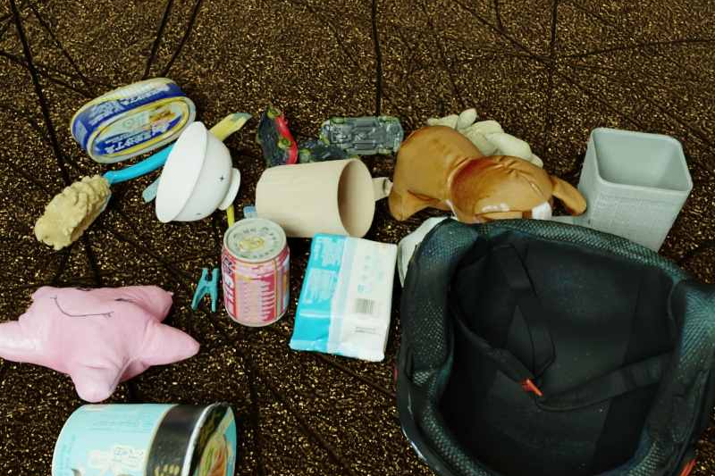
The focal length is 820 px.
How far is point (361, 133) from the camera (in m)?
1.012
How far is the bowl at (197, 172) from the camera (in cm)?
92.1
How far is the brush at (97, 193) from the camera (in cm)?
94.0
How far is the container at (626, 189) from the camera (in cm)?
84.2
